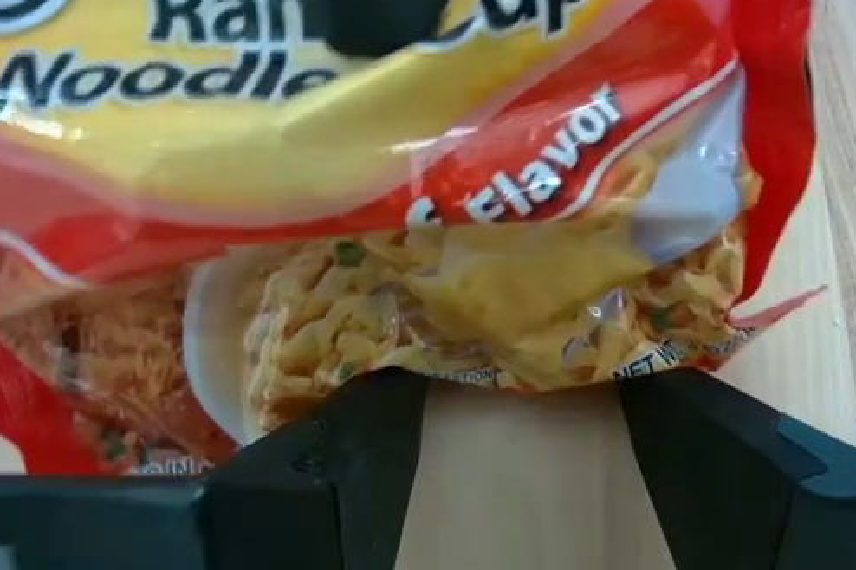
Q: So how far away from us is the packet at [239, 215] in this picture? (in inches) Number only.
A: 2.6
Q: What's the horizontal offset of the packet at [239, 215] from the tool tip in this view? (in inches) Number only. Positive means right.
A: -1.4
